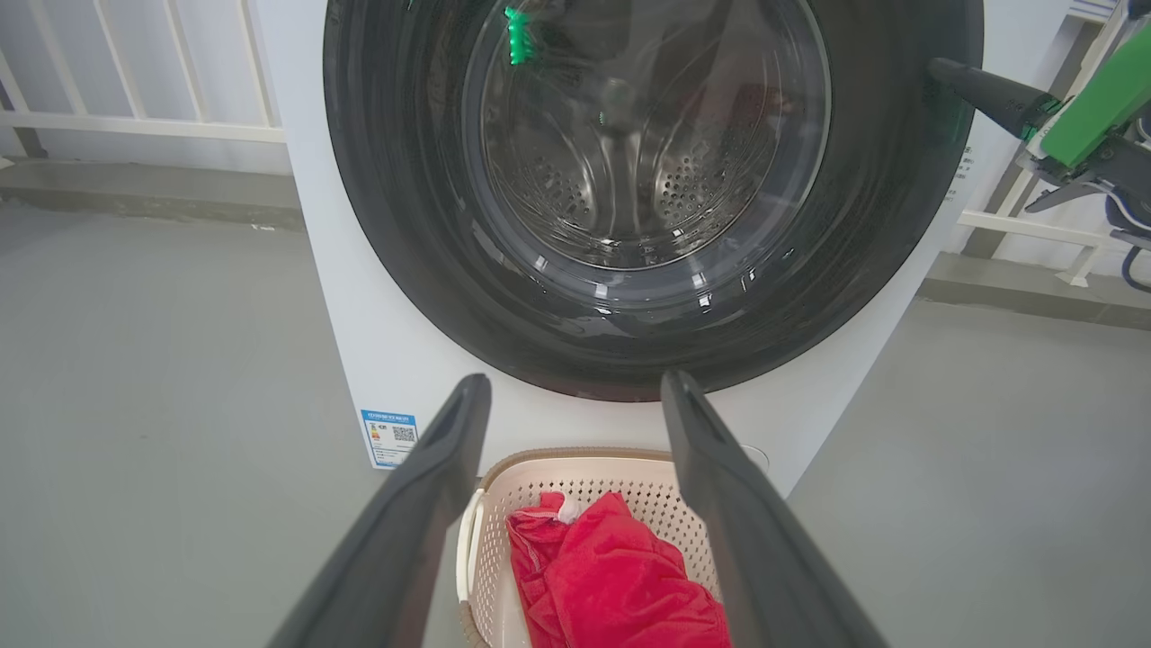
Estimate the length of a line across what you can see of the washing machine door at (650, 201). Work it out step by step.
True span ≈ 45.3 cm
Opposite edges: (351, 201), (939, 201)
Span in pixels = 939 - 351 = 588 px
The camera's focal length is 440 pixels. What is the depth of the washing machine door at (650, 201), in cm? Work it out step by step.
Depth = focal length * true span / span in pixels = 440 * 45.3 / 588 = 33.9 cm
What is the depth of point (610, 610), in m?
0.40
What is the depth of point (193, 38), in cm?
94.9
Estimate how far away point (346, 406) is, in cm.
69.4
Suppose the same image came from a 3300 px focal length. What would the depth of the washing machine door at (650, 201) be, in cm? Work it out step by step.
Depth = focal length * true span / span in pixels = 3300 * 45.3 / 588 = 254.2 cm
